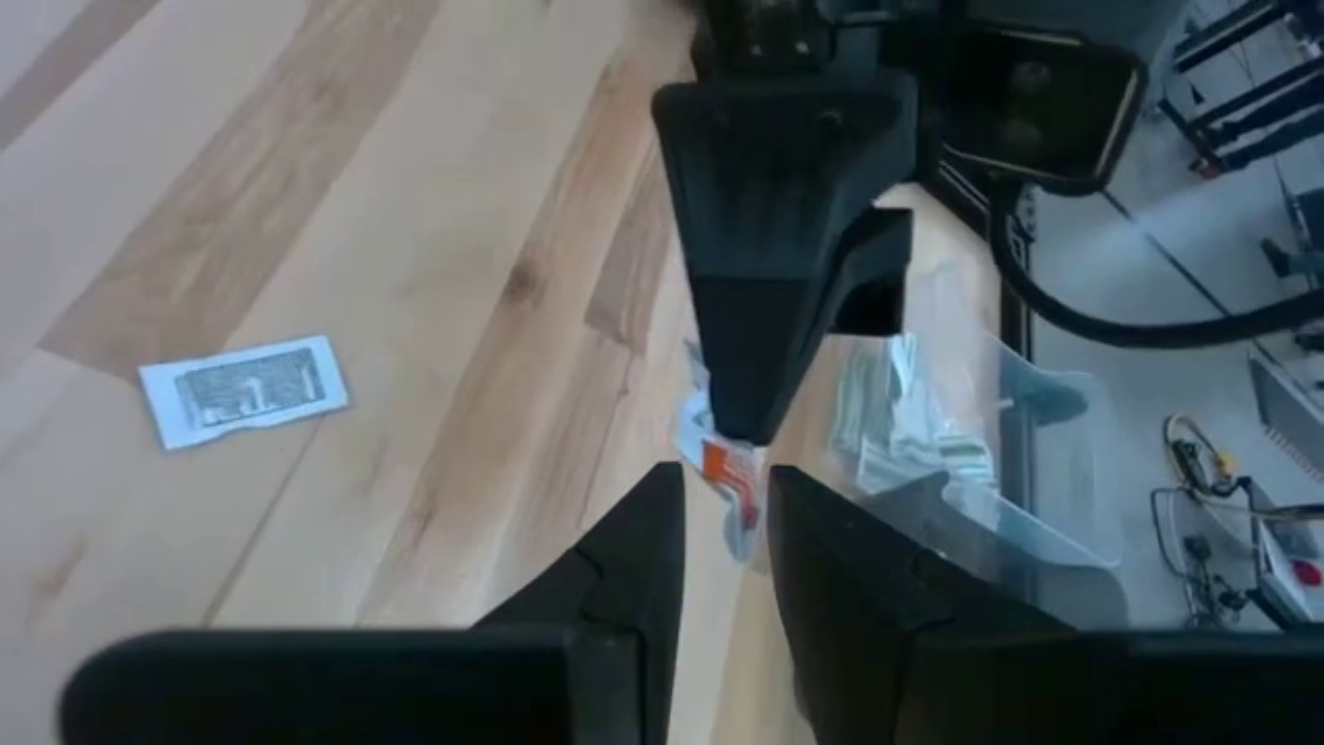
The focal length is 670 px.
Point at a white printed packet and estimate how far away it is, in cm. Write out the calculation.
Position in the image: (245, 390)
Endpoints: (236, 350), (252, 427)
Size in pixels = √((252 - 236)² + (427 - 350)²) = 79 px
Real size ≈ 3.0 cm
Depth = focal length × real size / size in pixels = 670 × 3.0 / 79 = 25.4 cm
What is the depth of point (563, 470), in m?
0.319
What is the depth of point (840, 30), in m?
0.140
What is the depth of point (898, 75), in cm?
14.5
